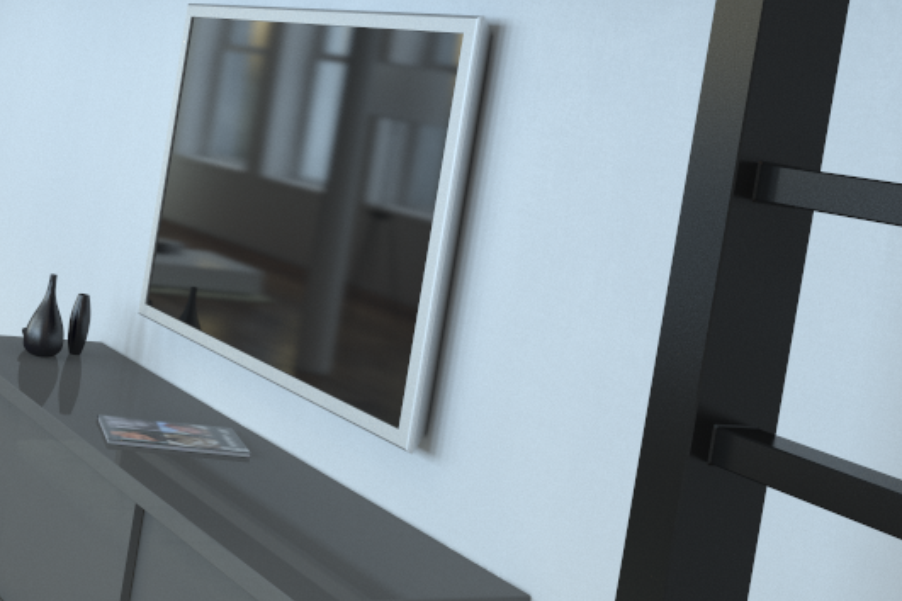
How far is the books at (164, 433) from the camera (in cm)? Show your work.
Edge pixels: (101, 429), (243, 443)
Physical span ≈ 30.4 cm
Span in pixels = √((243 - 101)² + (443 - 429)²) = 143 px
Focal length ≈ 1510 px
Depth = focal length · physical span / span in pixels = 1510 · 30.4 / 143 = 321.0 cm
